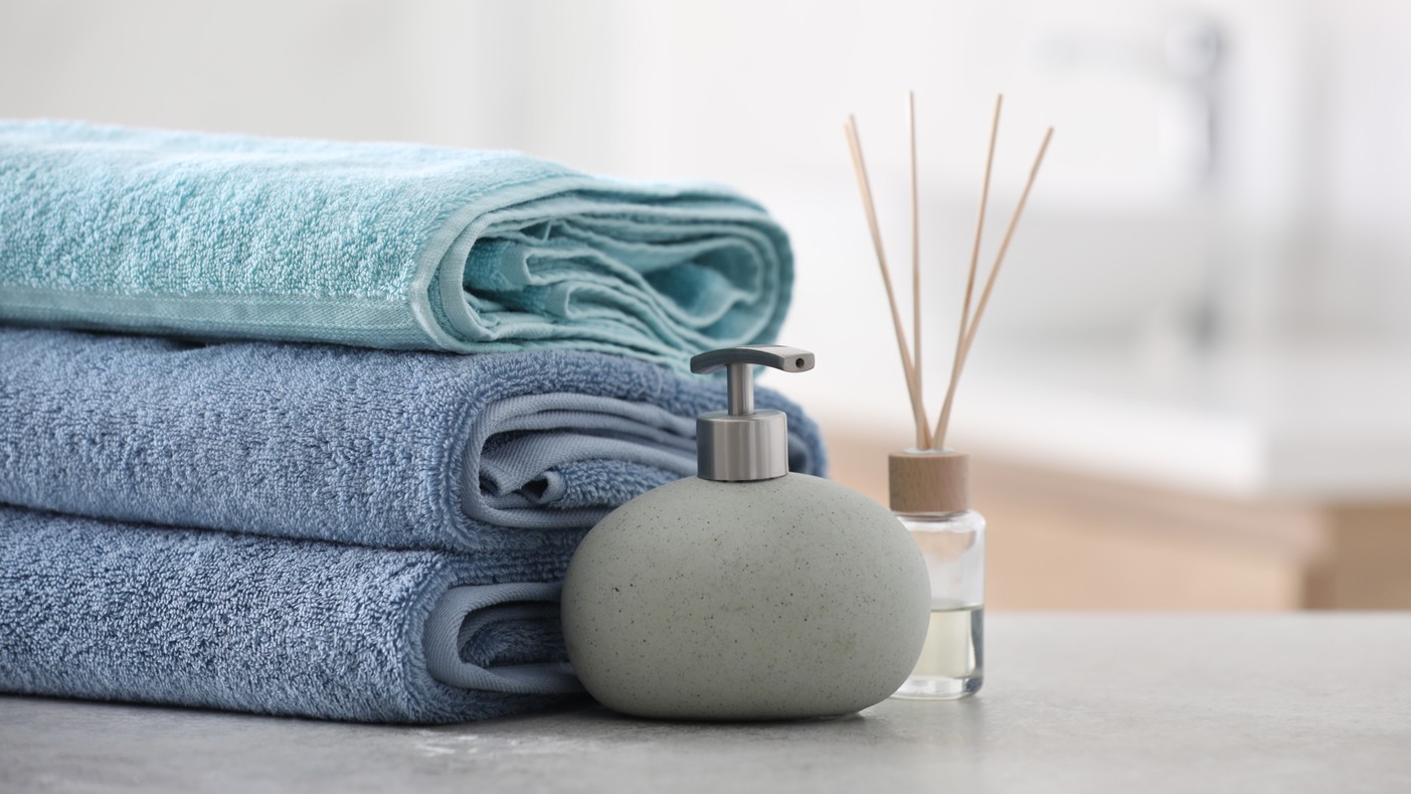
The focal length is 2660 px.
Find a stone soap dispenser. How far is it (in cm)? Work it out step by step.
Position in the image: (747, 582)
Opposite edges: (563, 621), (914, 543)
Size in the image = sqrt((914 - 563)^2 + (621 - 543)^2) = 360 px
Real size: about 11.4 cm
Depth = focal length * real size / size in the image = 2660 * 11.4 / 360 = 84.2 cm
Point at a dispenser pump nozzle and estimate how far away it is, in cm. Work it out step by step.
Position in the image: (744, 423)
Opposite edges: (734, 479), (760, 347)
Size in the image = sqrt((760 - 734)^2 + (479 - 347)^2) = 135 px
Real size: about 4.3 cm
Depth = focal length * real size / size in the image = 2660 * 4.3 / 135 = 84.7 cm
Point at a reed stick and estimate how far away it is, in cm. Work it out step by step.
Position in the image: (971, 271)
Opposite edges: (941, 445), (1003, 94)
Size in the image = sqrt((1003 - 941)^2 + (445 - 94)^2) = 356 px
Real size: about 12.3 cm
Depth = focal length * real size / size in the image = 2660 * 12.3 / 356 = 91.9 cm
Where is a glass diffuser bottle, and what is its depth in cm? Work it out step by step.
Position in the image: (946, 571)
Opposite edges: (930, 452), (956, 696)
Size in the image = sqrt((956 - 930)^2 + (696 - 452)^2) = 245 px
Real size: about 8.4 cm
Depth = focal length * real size / size in the image = 2660 * 8.4 / 245 = 91.2 cm
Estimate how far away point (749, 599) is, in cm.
83.2
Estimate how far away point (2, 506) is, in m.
0.94
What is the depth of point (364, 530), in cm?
85.3
